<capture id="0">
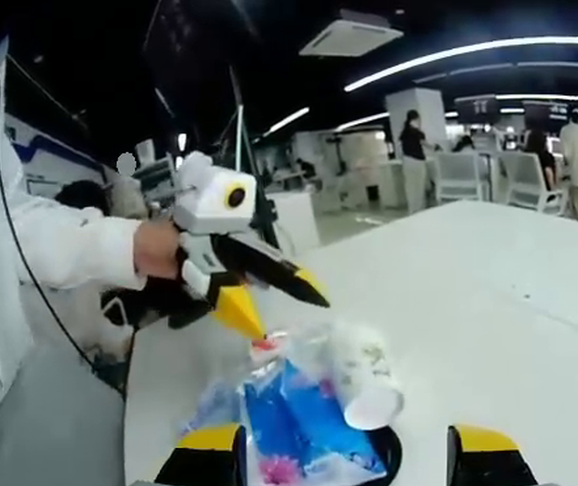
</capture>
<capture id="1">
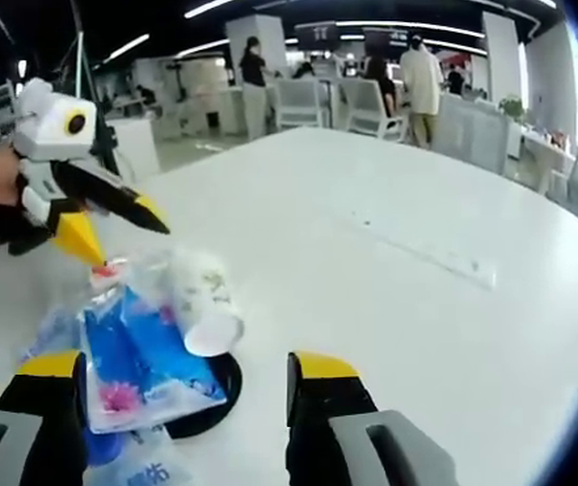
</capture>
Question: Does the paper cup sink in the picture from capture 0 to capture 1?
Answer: no

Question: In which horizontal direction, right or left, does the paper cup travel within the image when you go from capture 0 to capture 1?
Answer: left

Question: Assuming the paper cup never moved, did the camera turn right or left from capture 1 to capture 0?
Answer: left

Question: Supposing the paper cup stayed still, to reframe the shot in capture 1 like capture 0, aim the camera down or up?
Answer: up

